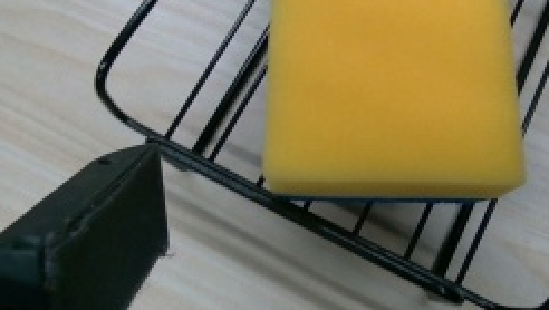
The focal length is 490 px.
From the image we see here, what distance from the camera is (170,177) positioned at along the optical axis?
0.659 feet

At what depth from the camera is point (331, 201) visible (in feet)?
0.62

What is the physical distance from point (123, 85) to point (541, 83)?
171mm

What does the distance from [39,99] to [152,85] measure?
0.05 m

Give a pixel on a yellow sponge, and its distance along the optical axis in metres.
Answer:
(391,34), 0.134 metres

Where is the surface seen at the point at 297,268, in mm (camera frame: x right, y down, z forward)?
(10, 43, 186)

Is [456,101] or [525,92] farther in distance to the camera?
[525,92]

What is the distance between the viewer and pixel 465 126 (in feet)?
0.41

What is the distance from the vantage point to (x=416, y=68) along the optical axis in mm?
131

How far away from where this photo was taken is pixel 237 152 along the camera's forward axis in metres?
0.20

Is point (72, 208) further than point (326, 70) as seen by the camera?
No

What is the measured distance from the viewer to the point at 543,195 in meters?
0.18

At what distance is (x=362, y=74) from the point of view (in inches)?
5.20

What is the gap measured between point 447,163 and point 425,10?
4.7 cm

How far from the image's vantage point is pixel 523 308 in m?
0.13

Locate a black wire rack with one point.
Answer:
[340, 228]

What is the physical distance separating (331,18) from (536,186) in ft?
0.37

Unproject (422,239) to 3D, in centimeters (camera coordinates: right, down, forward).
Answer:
(5.7, 3.3, 18.3)

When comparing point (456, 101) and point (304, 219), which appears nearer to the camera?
point (456, 101)
